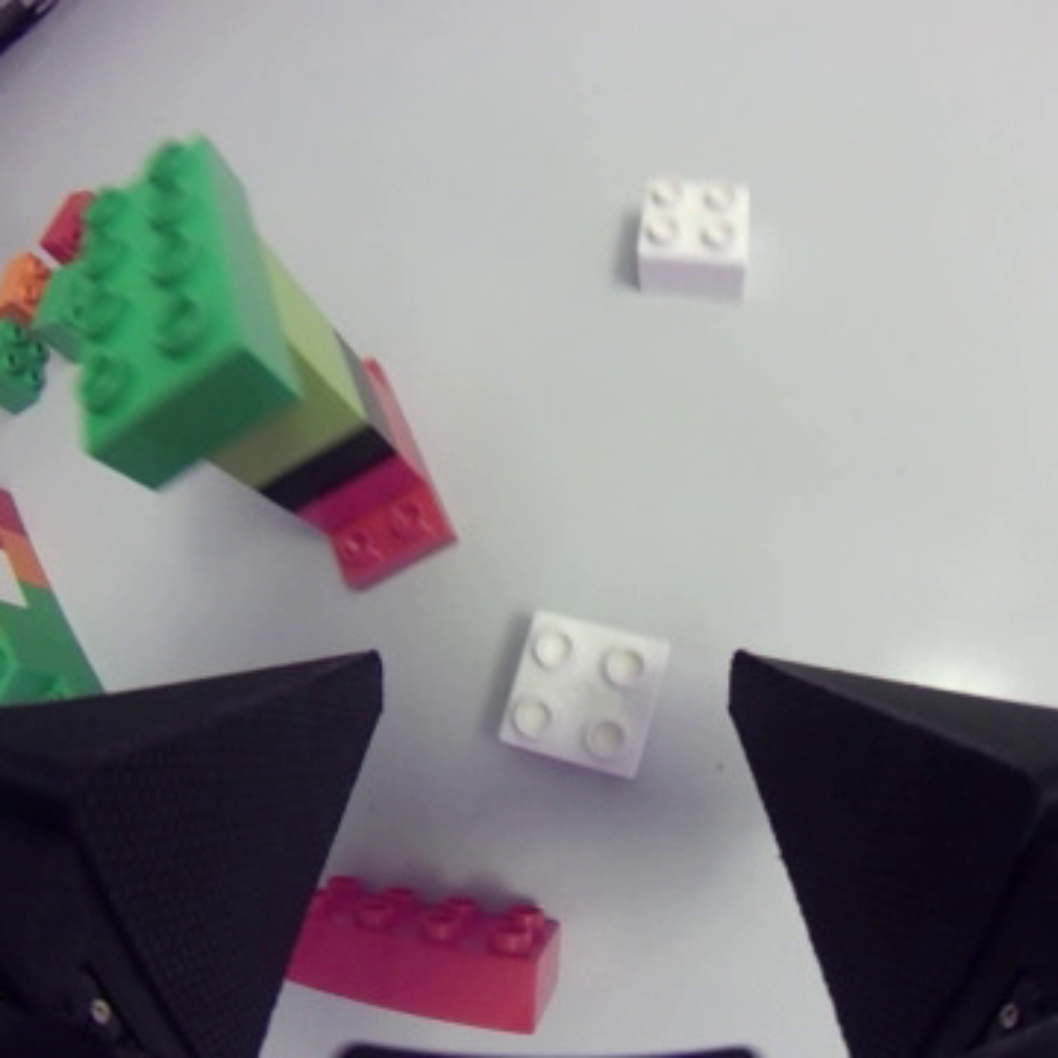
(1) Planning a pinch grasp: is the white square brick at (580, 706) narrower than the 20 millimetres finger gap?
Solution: no
